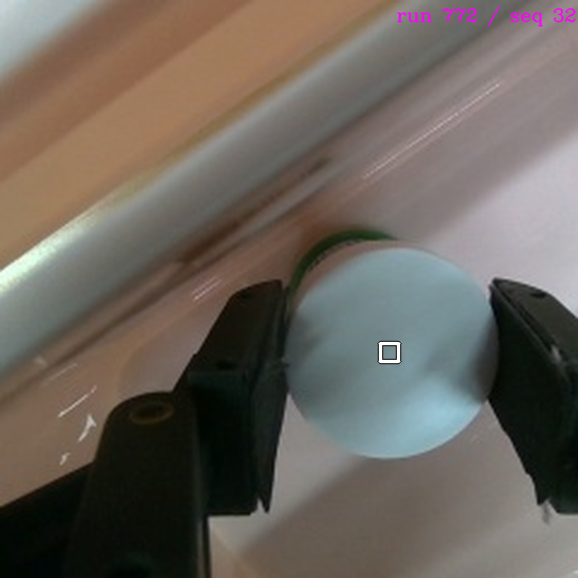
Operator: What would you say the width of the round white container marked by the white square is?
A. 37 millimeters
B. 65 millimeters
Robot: A.
